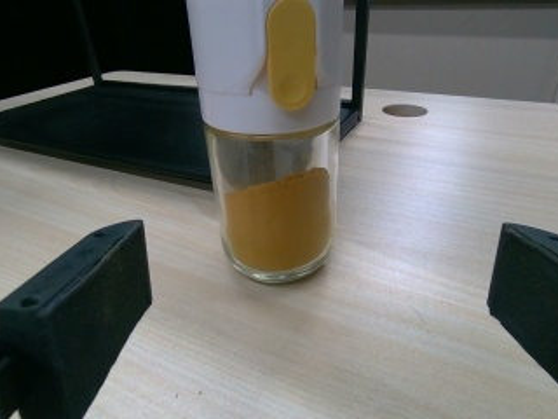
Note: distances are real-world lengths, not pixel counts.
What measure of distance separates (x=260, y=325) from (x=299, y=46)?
13.2cm

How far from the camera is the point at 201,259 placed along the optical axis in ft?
0.790

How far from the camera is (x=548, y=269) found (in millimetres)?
78

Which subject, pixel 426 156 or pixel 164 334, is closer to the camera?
pixel 164 334

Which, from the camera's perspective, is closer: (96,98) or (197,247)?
(197,247)

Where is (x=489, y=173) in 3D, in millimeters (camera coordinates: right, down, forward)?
(186, -32, 333)

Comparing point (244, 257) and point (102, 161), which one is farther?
point (102, 161)

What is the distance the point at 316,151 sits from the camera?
0.600 ft

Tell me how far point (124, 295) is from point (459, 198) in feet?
0.914

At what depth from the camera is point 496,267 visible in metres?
0.094

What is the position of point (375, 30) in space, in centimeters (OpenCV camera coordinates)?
(35.5, -65.6, 138.4)

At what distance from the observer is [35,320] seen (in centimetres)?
5.8

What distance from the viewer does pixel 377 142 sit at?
40.4 cm

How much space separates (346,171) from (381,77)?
1.261 m

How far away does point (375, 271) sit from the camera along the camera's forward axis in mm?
226

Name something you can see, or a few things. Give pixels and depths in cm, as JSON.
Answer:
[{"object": "black two-tier metal shelf rack", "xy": [96, 123], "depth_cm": 46.3}]

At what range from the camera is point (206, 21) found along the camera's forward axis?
153 mm

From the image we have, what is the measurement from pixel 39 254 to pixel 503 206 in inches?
13.06
